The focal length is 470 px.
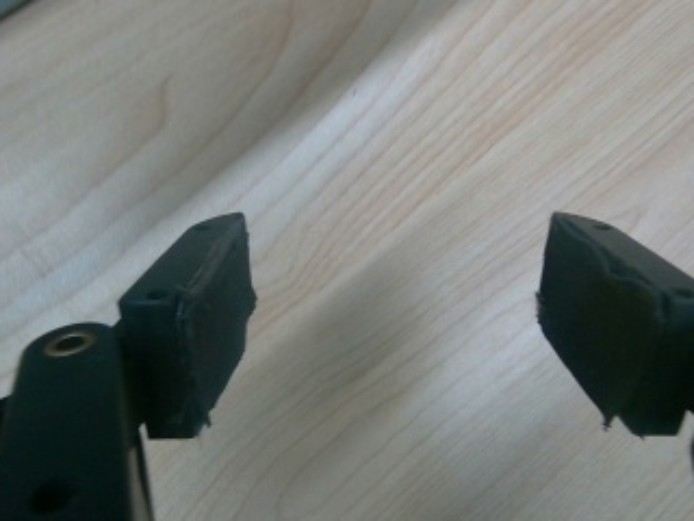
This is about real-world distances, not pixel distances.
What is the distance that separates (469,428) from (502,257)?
0.180 feet

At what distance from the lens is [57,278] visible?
14.4cm

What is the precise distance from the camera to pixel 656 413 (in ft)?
0.232

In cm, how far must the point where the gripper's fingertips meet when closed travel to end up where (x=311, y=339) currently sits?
5.1

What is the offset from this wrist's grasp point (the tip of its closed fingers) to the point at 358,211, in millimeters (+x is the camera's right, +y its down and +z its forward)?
(-5, -11, 44)

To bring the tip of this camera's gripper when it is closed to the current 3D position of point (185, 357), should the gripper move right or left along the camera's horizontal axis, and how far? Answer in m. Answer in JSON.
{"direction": "left", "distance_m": 0.033}

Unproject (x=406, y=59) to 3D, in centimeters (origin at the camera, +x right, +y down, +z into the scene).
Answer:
(2.1, -6.9, 16.0)

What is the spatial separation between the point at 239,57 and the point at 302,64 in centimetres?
2.1

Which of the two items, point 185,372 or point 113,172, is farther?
point 113,172

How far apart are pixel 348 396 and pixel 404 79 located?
0.106 m

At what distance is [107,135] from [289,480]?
0.120 m

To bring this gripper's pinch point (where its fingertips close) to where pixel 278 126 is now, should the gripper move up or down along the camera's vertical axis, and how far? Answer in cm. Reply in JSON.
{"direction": "up", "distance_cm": 3.9}

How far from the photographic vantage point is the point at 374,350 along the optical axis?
0.476 feet

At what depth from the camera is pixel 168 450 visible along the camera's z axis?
13.8 centimetres

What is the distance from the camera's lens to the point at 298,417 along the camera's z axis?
14.1cm

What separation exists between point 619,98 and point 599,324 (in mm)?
120

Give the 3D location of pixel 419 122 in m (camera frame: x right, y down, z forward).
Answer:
(0.024, -0.046, 0.157)

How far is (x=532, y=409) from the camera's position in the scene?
0.145m

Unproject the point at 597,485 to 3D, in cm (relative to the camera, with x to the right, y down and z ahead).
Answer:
(7.8, 7.0, 14.2)

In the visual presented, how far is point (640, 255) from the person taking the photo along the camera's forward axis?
7.9 centimetres

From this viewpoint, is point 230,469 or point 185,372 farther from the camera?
point 230,469

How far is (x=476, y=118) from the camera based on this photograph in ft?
0.520

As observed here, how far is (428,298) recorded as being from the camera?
148 mm
